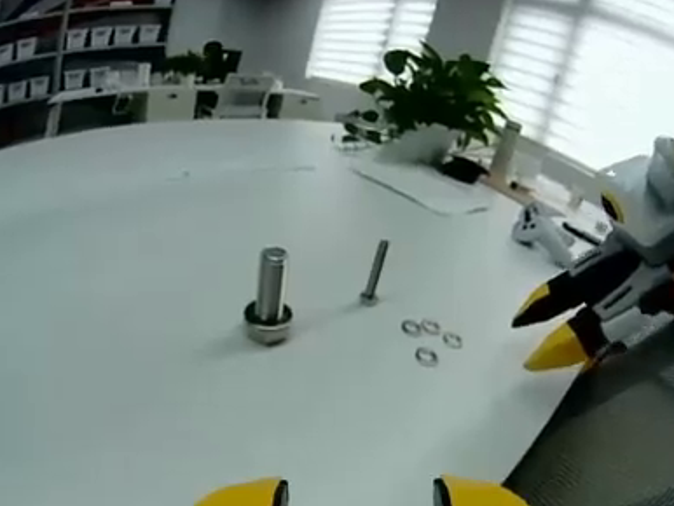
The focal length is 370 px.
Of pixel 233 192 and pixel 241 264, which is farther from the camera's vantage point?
pixel 233 192

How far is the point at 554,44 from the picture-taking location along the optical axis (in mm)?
2045

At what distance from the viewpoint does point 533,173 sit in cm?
147.2

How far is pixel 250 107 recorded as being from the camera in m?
2.892

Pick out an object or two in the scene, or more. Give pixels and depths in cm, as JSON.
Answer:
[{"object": "potted plant", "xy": [435, 95], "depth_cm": 94.3}]

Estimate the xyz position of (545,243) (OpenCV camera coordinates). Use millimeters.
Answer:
(365, -30, 581)

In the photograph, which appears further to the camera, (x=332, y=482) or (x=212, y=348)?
(x=212, y=348)

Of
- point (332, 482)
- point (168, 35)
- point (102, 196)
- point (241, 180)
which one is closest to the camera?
point (332, 482)

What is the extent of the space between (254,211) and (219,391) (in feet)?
0.977

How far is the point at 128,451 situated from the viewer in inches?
6.26

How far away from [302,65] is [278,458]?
4429 millimetres

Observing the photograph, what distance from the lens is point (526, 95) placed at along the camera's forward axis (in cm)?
230.3

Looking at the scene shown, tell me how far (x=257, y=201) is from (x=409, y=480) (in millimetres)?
419

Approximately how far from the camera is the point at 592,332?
0.706 ft

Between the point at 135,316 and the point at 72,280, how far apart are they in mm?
94

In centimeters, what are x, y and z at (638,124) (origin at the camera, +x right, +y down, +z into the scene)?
(193.6, -97.2, 174.2)

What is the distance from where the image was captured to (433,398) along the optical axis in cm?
24.2

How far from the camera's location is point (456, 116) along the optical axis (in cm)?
97.8
